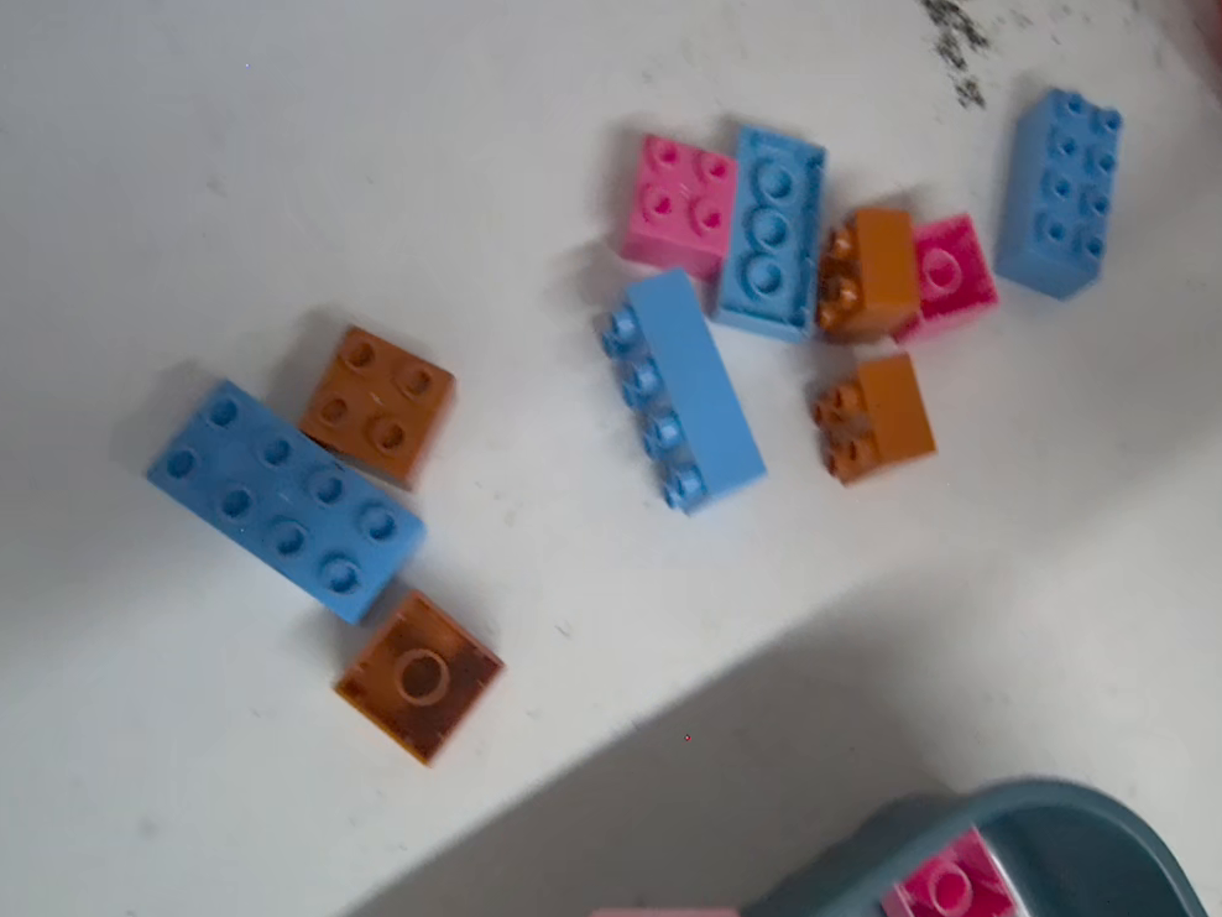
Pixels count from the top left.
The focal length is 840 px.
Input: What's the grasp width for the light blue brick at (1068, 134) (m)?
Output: 0.037 meters.
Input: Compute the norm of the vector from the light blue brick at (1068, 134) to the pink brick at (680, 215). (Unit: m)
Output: 0.148 meters.
